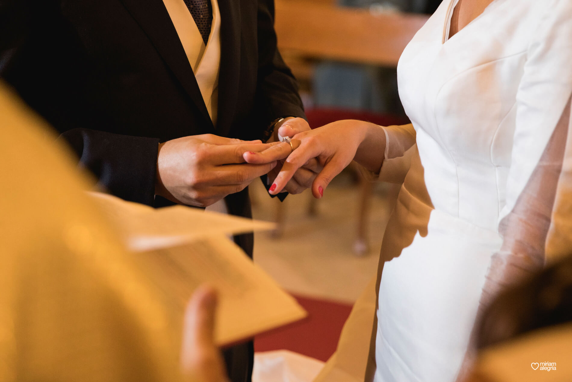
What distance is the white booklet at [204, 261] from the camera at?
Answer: 26.1 inches
